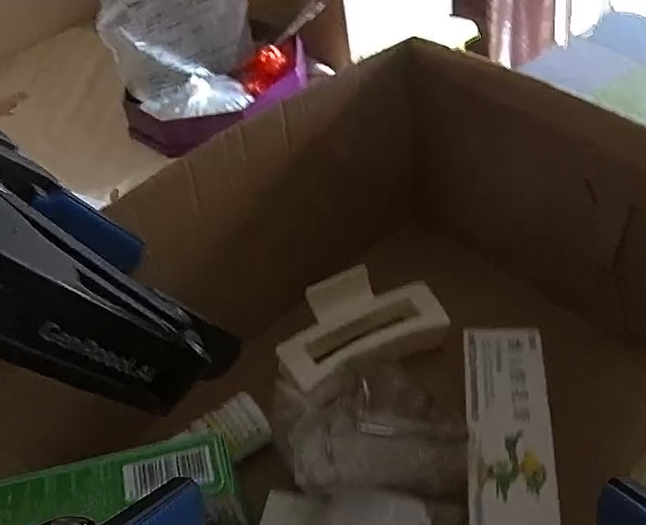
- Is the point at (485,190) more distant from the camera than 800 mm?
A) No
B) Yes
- A) No
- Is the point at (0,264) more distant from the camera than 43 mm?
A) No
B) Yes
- B) Yes
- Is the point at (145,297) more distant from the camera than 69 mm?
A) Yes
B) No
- A) Yes
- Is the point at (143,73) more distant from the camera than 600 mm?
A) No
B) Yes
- B) Yes
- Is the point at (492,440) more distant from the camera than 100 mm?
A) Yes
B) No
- A) Yes
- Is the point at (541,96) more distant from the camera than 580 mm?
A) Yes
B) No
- B) No
